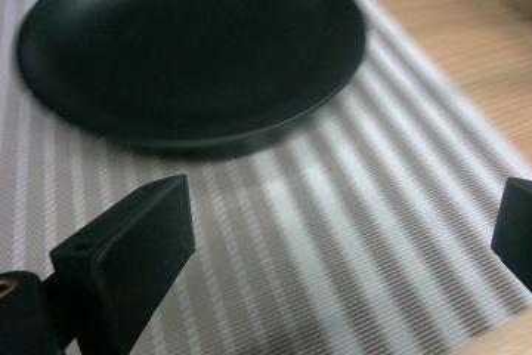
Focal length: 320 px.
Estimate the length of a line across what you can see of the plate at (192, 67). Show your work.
Real span ≈ 17.3 cm
Edge pixels: (24, 79), (349, 79)
Span in pixels = 349 - 24 = 325 px
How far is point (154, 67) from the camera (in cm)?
20.5
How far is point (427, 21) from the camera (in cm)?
26.6
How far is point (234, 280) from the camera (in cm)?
14.3
